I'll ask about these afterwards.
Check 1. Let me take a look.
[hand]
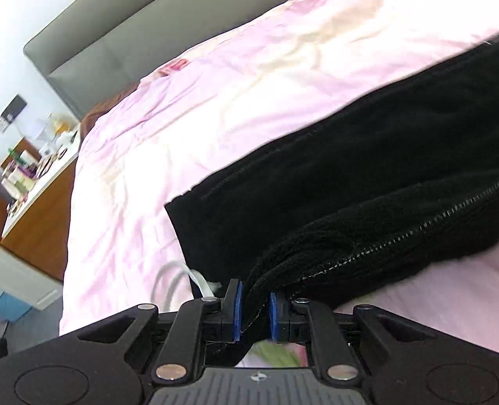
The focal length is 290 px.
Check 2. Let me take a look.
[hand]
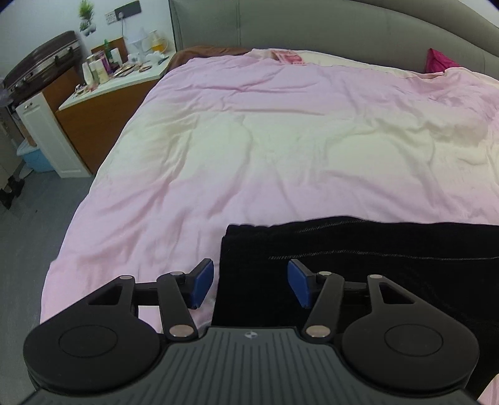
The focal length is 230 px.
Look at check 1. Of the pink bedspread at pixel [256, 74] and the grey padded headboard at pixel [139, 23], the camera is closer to the pink bedspread.
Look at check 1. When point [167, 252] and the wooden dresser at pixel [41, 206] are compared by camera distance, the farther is the wooden dresser at pixel [41, 206].
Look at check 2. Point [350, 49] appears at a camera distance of 27.7 inches.
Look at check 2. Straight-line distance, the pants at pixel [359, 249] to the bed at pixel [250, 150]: 10.8 inches.
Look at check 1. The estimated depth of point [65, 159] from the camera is 42.5 inches.
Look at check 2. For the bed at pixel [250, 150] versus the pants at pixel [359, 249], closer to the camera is the pants.
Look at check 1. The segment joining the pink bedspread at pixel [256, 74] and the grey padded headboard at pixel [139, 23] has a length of 27.5 inches.
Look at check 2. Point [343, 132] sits 17.3 inches from the camera.
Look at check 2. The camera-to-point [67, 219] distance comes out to 44.8 inches.
